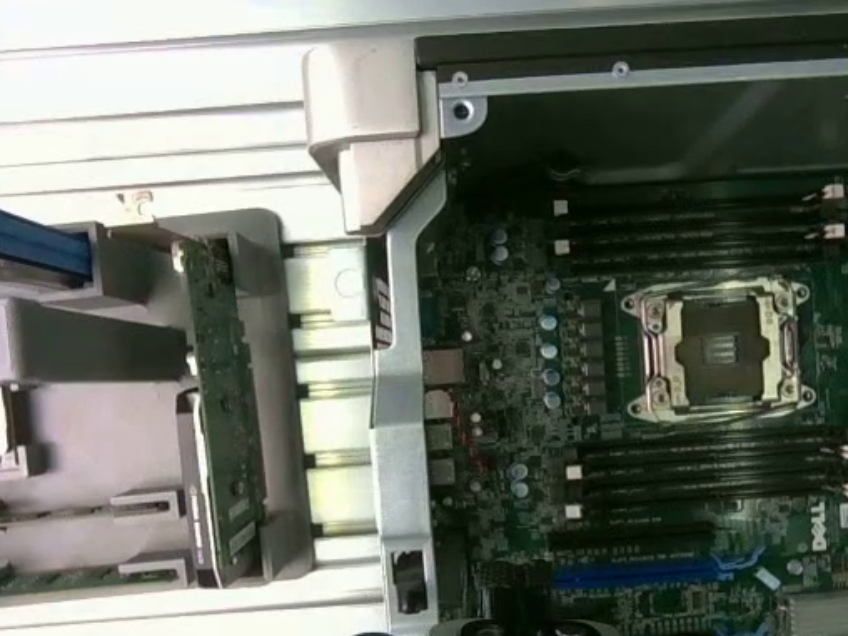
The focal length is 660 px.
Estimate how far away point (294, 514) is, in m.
0.365
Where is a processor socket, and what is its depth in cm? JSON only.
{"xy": [713, 351], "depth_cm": 35.0}
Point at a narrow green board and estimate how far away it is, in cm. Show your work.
Location: (221, 393)
Edge pixels: (205, 241), (244, 575)
Size in the image = sqrt((244 - 205)^2 + (575 - 241)^2) = 336 px
Real size: about 16.0 cm
Depth = focal length * real size / size in the image = 660 * 16.0 / 336 = 31.4 cm
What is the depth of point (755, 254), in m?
0.349
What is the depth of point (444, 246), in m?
0.351
